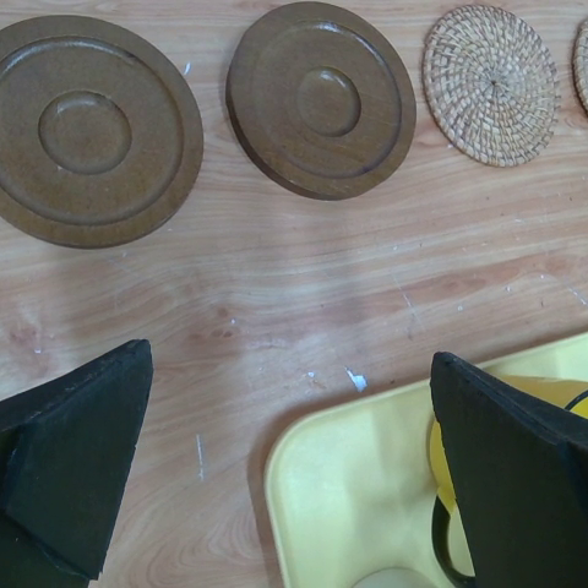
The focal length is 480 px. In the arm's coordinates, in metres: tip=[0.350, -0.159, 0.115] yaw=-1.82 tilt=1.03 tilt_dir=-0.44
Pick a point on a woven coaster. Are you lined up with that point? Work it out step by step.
Woven coaster: at (489, 67)
Where the gripper would land if lowered vertically: (231, 358)
Gap right in the picture ~ 0.158 m
Gap up in the picture ~ 0.188 m
Picture right, in the arm's axes = (cos(yaw), sin(yaw)) = (cos(-1.82), sin(-1.82)) = (-0.247, -0.969)
Picture up, in the arm's axes = (-sin(yaw), cos(yaw)) = (0.969, -0.247)
Move = gap right * picture right + gap up * picture up = 0.158 * (-0.247, -0.969) + 0.188 * (0.969, -0.247) = (0.143, -0.200) m
Goal = tip + move = (0.350, -0.159) + (0.143, -0.200) = (0.493, -0.359) m
Distance to move = sqrt(0.143**2 + (-0.200)**2) = 0.246 m
Lined up (within 0.02 m)? 0.246 >= 0.02, so no
